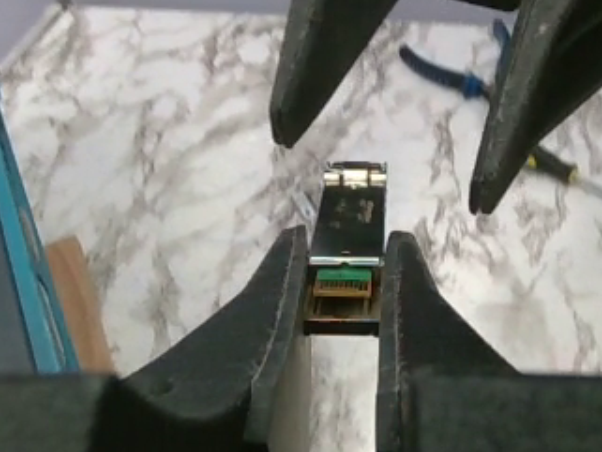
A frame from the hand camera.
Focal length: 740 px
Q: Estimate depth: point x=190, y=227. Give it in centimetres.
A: around 65.2 centimetres
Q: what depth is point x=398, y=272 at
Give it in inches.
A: around 4.7 inches
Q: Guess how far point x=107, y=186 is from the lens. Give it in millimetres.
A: around 703 millimetres
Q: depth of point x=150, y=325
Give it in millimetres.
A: around 590 millimetres
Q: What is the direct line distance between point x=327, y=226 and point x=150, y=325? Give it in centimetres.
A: around 47.1 centimetres
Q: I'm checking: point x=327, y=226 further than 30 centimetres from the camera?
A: no
